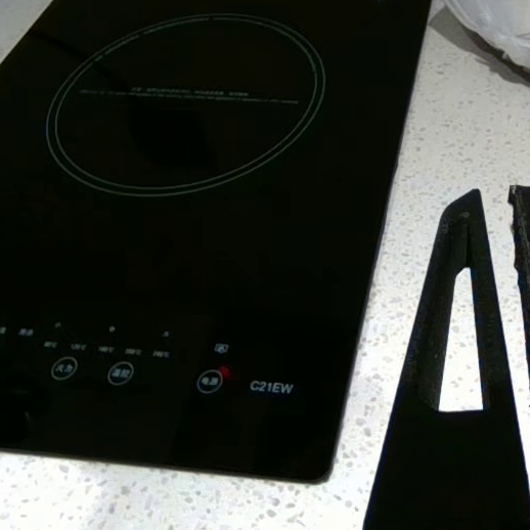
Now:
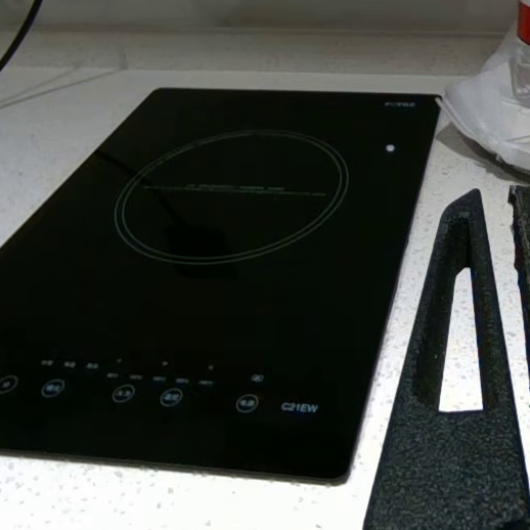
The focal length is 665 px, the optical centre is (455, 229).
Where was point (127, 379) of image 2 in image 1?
[68, 349]
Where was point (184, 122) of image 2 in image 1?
[126, 2]
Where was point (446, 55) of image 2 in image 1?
out of view
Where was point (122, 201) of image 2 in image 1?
[54, 110]
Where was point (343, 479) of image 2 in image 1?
[325, 477]
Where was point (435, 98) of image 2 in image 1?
out of view
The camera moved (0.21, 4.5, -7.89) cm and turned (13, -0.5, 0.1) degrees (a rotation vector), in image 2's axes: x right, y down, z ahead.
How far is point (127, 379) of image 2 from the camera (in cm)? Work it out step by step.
Match in image 1: (68, 349)
Lens distortion: small
Corrected for the turn = (68, 349) rotated by (-13, 0.5, -0.1) degrees = (49, 514)
Parallax in y = 514 − 379 = 135 px
Pixels from centre = 514 − 229 = 285 px
Depth = (focal length × move down − pixels from centre × move ahead) ÷ parallax = (665 × 4.5 − 285 × (-7.89)) ÷ 135 = (2992.5 − (-2248.65)) ÷ 135 = 5241.15 ÷ 135 = 38.8 cm
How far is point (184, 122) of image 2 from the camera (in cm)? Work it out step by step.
Match in image 1: (126, 2)
Lens distortion: small
Corrected for the turn = (126, 2) rotated by (-13, 0.5, -0.1) degrees = (149, 162)
Parallax in y = 162 − 122 = 40 px
Pixels from centre = 162 − 229 = -67 px
Depth = (focal length × move down − pixels from centre × move ahead) ÷ parallax = (665 × 4.5 − (-67) × (-7.89)) ÷ 40 = (2992.5 − 528.63) ÷ 40 = 2463.87 ÷ 40 = 61.6 cm
